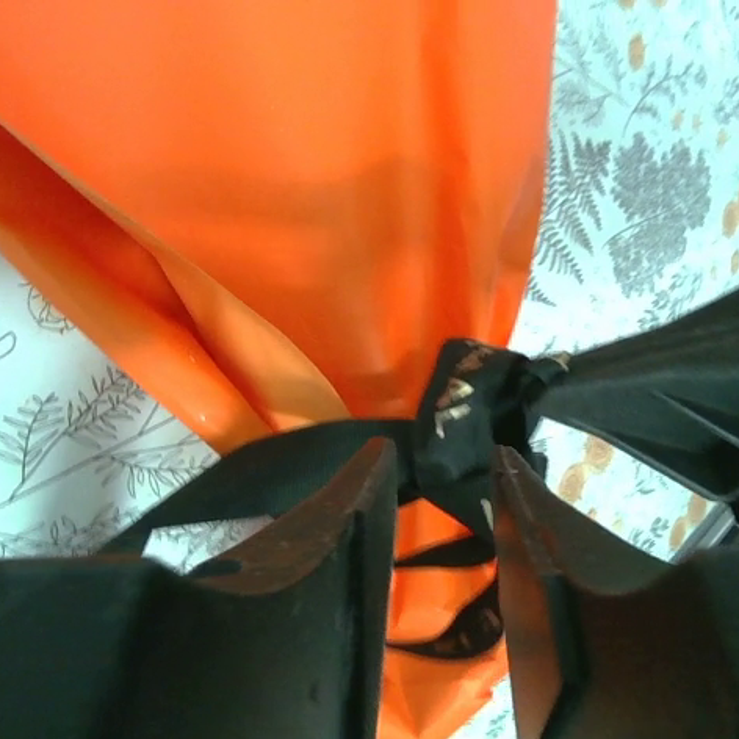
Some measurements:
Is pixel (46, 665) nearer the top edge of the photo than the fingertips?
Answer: no
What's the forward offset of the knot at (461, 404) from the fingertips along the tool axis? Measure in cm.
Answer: around 2.3 centimetres
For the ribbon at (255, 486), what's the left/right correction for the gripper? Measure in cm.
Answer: 5.3 centimetres to the left
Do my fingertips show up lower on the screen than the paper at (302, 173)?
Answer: yes
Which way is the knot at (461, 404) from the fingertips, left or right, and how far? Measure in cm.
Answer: 0.5 centimetres to the right
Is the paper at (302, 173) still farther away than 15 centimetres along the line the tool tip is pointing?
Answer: no
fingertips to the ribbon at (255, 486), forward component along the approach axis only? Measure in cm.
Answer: around 0.7 centimetres
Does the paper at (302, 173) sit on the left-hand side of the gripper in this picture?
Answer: yes
